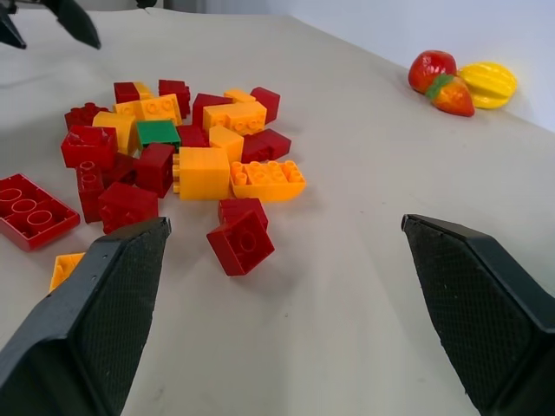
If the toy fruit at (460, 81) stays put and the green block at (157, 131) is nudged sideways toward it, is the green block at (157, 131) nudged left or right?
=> right
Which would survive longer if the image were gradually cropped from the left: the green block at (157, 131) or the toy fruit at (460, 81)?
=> the toy fruit
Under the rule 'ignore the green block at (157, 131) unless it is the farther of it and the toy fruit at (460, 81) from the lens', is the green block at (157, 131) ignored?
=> yes
